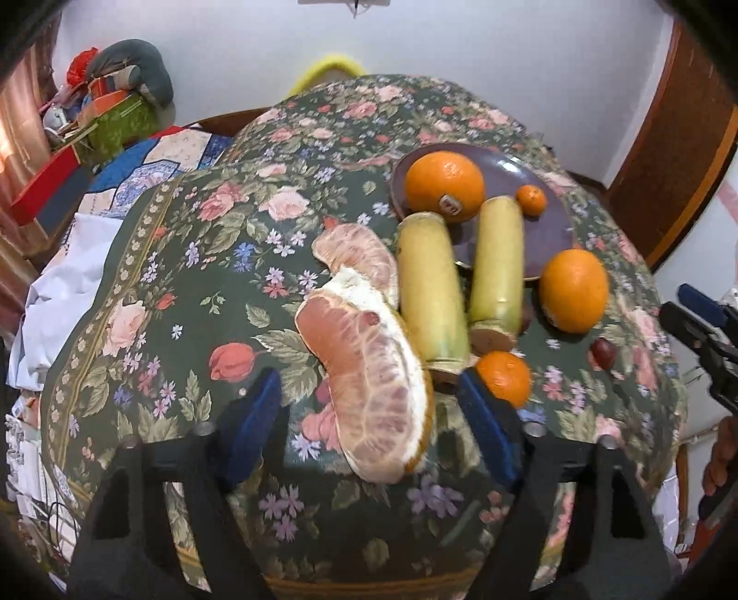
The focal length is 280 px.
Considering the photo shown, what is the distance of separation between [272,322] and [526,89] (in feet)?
5.834

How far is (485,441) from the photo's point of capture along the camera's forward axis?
0.075 m

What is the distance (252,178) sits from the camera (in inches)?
9.91

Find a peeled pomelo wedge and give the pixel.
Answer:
(369, 383)

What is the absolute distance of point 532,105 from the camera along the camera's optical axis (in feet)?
3.863

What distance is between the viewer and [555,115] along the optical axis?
1.201 meters

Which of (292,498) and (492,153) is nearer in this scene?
(292,498)

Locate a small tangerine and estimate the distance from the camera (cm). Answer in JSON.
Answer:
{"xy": [505, 376], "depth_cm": 12.9}

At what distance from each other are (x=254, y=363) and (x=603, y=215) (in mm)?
467

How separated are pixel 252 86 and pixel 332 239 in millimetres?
1413

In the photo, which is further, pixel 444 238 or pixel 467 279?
pixel 467 279

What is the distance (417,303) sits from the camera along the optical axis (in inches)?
6.17

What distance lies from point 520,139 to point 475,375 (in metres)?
0.595

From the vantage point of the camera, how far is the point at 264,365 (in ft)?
0.471

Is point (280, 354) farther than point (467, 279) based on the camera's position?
No

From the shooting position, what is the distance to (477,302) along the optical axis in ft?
0.533

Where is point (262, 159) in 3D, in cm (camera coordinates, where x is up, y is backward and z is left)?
(16.3, -29.0, 12.6)

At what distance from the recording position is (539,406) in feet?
0.467

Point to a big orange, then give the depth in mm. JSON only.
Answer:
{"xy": [574, 291], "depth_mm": 156}

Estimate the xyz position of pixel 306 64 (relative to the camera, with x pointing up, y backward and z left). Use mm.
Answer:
(1106, -985, 300)
